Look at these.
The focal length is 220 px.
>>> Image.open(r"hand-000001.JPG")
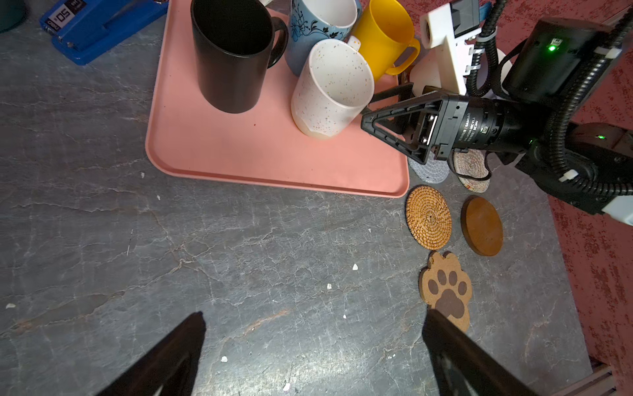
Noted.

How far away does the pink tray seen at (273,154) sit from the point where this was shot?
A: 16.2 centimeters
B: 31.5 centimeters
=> B
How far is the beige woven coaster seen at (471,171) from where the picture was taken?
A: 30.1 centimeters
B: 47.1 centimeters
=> B
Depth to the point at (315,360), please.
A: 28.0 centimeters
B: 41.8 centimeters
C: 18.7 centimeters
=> A
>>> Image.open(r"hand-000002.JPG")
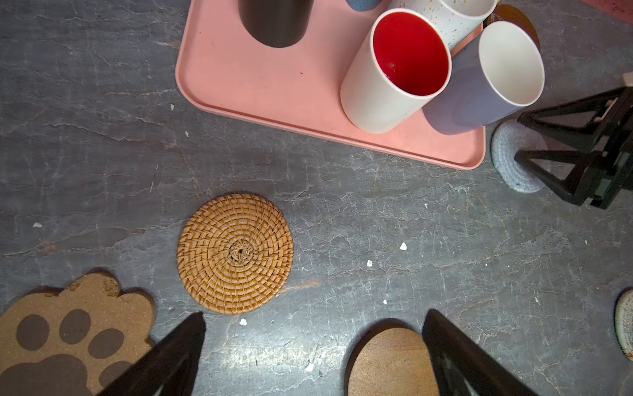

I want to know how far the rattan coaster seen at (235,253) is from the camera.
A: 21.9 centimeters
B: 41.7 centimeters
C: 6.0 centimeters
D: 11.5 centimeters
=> A
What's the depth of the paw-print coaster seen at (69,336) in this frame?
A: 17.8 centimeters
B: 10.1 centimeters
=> A
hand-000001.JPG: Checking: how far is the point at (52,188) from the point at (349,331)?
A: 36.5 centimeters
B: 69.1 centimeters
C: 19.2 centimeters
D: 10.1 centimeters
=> A
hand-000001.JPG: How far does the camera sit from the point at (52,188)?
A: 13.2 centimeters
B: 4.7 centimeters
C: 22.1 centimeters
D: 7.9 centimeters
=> C
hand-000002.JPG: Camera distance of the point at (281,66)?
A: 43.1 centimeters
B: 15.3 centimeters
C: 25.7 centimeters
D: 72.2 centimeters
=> C
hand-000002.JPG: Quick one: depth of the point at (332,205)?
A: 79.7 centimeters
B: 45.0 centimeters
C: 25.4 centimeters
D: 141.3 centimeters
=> C
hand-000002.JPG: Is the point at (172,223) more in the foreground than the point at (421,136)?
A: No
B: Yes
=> B
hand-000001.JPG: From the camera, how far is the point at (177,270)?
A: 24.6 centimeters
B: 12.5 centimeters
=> A
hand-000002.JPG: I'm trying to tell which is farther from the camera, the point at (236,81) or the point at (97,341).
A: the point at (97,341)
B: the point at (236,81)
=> B
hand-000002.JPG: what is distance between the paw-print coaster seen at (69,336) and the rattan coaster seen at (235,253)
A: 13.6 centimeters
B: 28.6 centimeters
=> A
